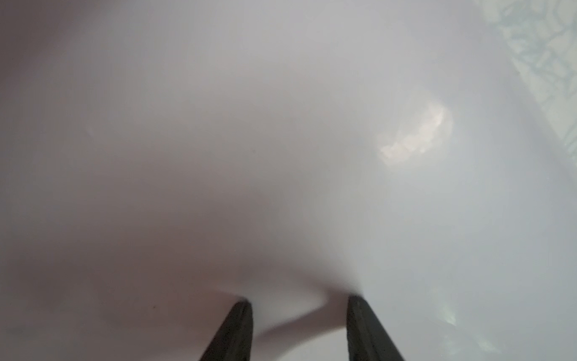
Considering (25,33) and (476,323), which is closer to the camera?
(25,33)

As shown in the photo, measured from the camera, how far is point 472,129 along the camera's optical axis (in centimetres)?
8.1

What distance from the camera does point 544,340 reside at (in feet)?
0.37

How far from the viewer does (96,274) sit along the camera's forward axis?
0.290 feet

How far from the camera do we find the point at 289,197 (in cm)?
8.5

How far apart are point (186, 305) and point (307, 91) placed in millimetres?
72

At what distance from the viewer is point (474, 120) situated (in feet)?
0.26

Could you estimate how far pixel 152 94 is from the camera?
2.84 inches

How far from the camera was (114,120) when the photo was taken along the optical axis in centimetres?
7.4

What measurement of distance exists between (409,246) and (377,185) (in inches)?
0.94

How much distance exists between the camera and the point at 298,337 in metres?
0.10

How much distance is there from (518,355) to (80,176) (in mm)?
164

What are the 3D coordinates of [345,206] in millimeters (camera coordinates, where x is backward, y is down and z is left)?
(-88, 7, -18)

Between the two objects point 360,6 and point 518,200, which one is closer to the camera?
point 360,6

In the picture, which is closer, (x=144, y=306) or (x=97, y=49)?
(x=97, y=49)

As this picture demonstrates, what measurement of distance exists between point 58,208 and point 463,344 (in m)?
0.14

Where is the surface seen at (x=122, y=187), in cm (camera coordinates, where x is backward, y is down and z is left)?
(-8.0, 0.1, 4.5)

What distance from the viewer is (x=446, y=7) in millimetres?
70

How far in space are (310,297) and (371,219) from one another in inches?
1.27

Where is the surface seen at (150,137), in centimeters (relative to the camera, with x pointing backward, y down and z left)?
(-7.6, -1.1, 3.6)
